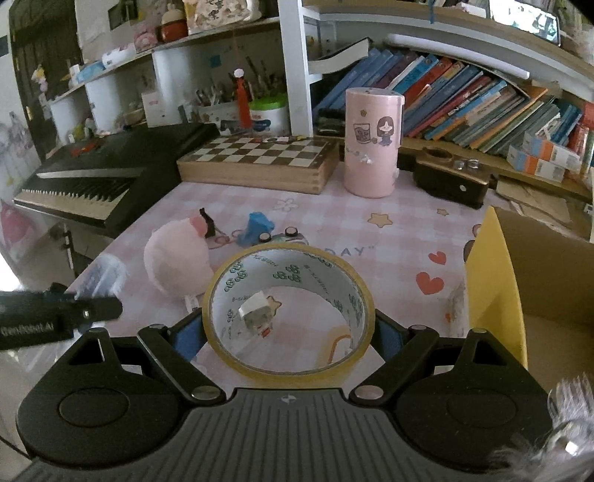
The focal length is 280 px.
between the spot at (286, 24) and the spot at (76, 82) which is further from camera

spot at (76, 82)

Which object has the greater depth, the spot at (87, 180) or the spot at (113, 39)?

spot at (113, 39)

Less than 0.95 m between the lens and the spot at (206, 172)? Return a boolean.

true

